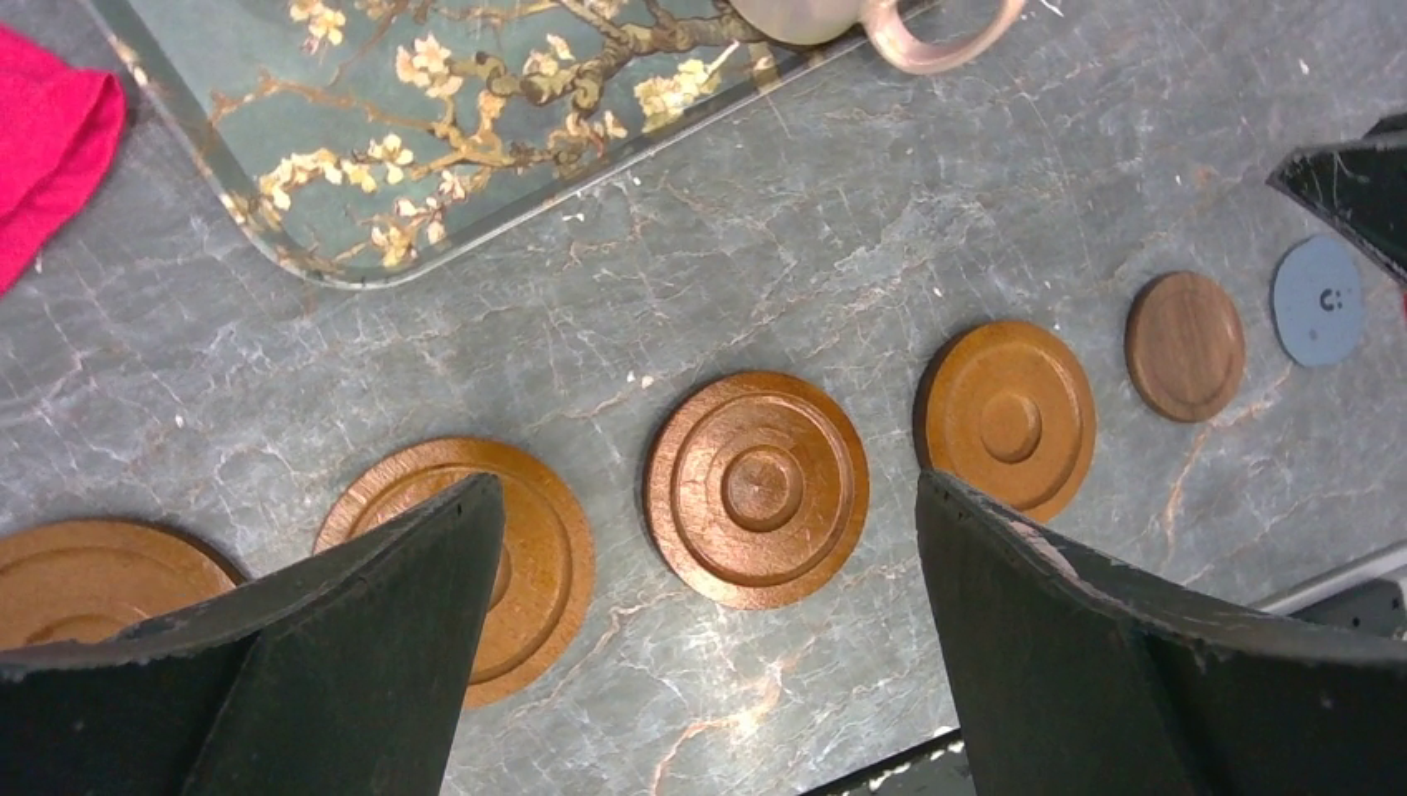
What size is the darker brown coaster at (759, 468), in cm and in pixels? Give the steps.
Physical span ≈ 10.7 cm
Edges: (757, 373), (757, 607)
Span in pixels = 607 − 373 = 234 px
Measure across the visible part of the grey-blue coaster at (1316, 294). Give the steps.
Physical span ≈ 8.1 cm
Edges: (1308, 240), (1326, 363)
Span in pixels = √((1326 − 1308)² + (363 − 240)²) = 124 px
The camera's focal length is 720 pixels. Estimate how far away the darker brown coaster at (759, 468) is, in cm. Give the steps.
Depth = focal length × physical span ÷ span in pixels = 720 × 10.7 ÷ 234 = 32.9 cm
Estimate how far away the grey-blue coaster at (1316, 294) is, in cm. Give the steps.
Depth = focal length × physical span ÷ span in pixels = 720 × 8.1 ÷ 124 = 47.0 cm
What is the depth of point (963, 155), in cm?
38.2
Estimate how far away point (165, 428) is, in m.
0.267
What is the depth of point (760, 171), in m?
0.346
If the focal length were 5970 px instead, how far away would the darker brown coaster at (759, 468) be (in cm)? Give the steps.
Depth = focal length × physical span ÷ span in pixels = 5970 × 10.7 ÷ 234 = 273.0 cm
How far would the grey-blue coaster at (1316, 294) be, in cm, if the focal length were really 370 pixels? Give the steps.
Depth = focal length × physical span ÷ span in pixels = 370 × 8.1 ÷ 124 = 24.2 cm
